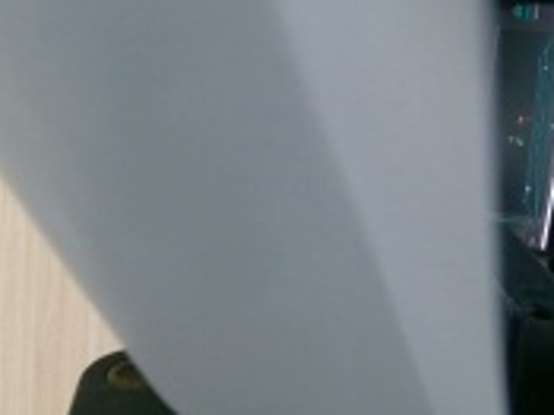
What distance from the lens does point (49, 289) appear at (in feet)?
1.230

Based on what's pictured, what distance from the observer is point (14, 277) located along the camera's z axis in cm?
33.9

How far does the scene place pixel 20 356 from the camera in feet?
1.153

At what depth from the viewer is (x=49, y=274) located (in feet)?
1.226
